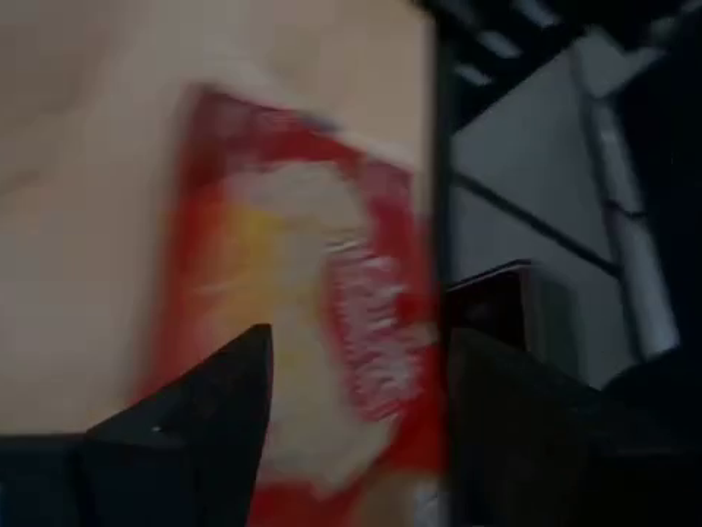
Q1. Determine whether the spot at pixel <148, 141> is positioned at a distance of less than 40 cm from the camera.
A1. yes

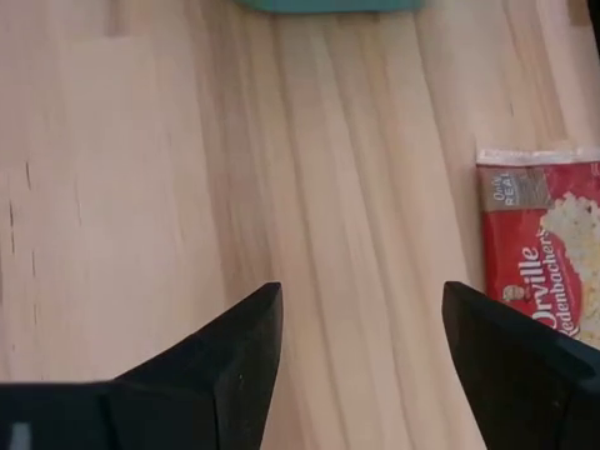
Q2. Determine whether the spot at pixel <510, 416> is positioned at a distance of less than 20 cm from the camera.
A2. yes

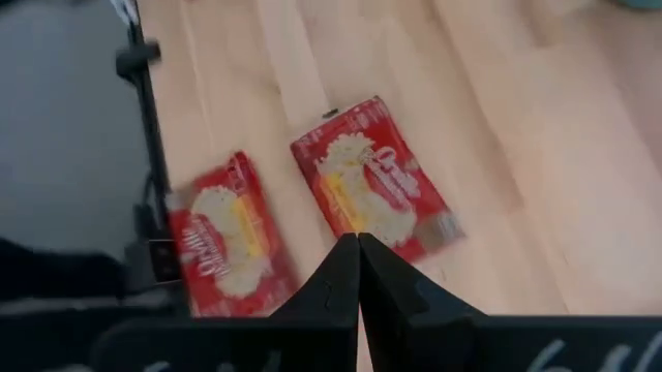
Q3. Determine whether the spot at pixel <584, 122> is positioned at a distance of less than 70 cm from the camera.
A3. yes

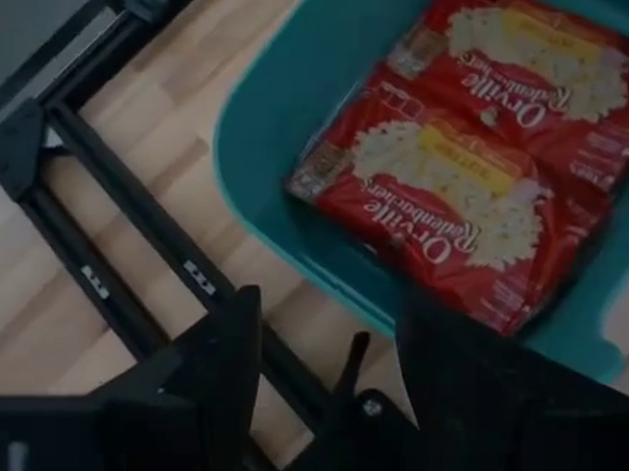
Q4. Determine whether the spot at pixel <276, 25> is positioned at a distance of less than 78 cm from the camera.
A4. yes

